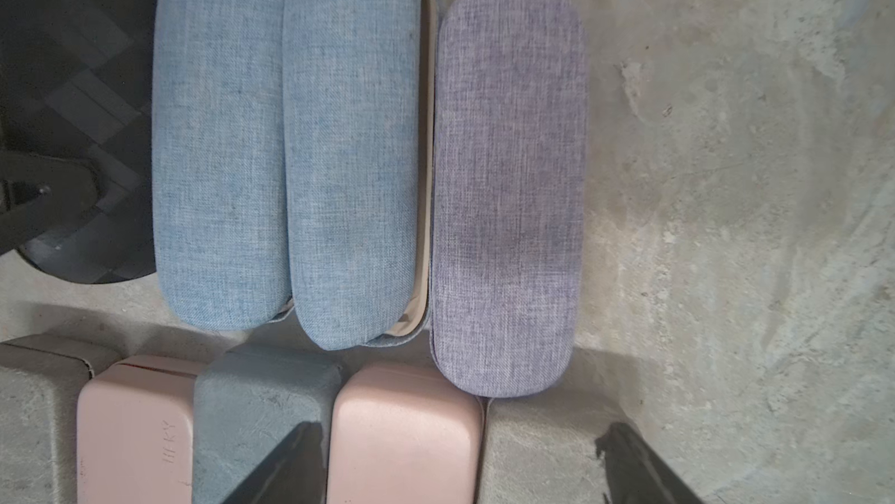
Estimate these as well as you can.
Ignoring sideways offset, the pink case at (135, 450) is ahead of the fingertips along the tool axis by 2.2 in.
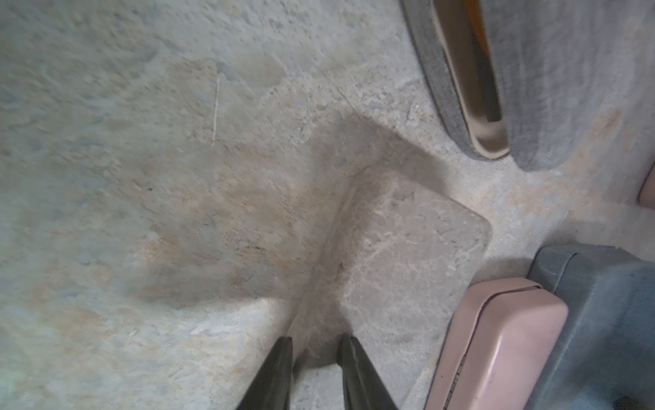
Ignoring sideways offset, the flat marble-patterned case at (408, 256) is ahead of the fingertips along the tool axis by 0.5 in.
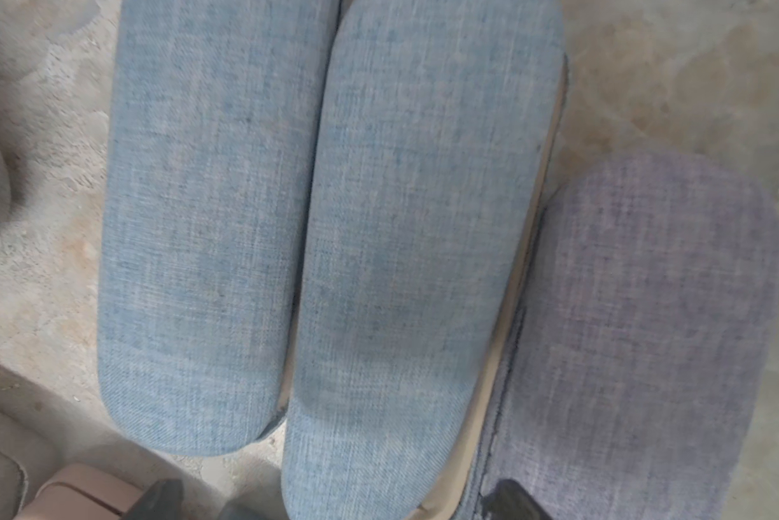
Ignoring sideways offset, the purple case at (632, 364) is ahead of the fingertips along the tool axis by 0.9 in.
